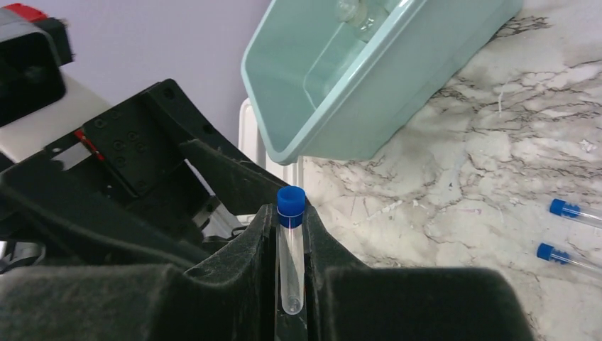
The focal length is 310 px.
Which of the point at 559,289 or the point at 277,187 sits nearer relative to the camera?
the point at 277,187

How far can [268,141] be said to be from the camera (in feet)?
1.15

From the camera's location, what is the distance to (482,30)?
0.30 metres

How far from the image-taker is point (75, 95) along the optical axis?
0.573 ft

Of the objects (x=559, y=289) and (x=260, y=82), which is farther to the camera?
(x=260, y=82)

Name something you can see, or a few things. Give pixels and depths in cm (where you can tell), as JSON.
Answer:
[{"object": "glass vessel", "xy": [352, 11]}, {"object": "blue cap", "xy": [291, 202], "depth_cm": 13.1}]

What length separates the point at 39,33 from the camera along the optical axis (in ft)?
0.46

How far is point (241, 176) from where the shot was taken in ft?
0.60

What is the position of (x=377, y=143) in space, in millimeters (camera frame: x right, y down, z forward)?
(94, -37, 388)

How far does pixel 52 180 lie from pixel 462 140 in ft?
1.12

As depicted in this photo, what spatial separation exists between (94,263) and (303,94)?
38.2 centimetres

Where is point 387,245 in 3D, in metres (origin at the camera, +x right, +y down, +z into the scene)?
(0.105, 0.090, 0.381)

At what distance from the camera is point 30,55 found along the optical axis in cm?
14.4

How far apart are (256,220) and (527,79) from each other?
0.990ft

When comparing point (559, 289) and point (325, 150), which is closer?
point (559, 289)

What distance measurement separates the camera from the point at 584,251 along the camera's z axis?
0.784 ft

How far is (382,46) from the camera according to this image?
9.65 inches

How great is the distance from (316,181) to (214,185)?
31.2 cm
